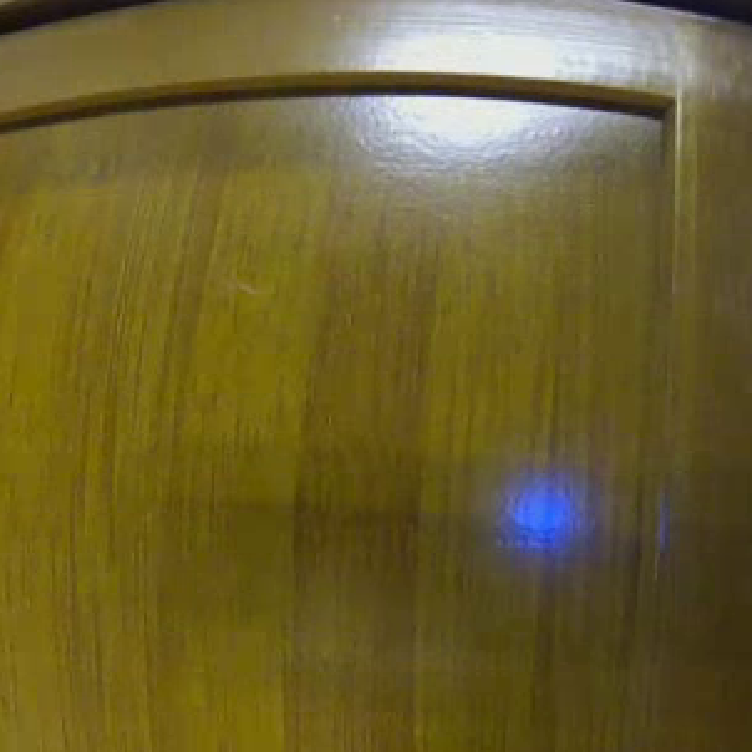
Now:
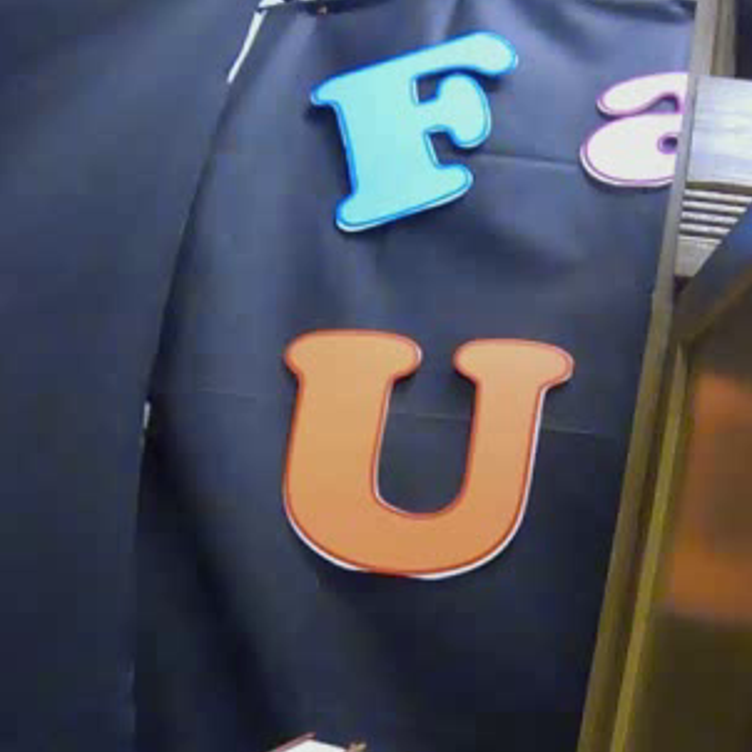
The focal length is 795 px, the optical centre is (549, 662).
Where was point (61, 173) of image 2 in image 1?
out of view
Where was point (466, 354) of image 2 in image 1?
out of view
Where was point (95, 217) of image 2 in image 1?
out of view
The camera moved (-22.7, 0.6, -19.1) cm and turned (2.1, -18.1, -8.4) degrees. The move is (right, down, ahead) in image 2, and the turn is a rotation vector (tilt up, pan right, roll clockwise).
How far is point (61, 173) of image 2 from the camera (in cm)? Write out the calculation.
Same point in image 1: out of view, so can't triangulate
Depth ≈ 55.1 cm
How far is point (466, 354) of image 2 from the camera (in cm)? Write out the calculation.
Same point in image 1: out of view, so can't triangulate
Depth ≈ 81.6 cm
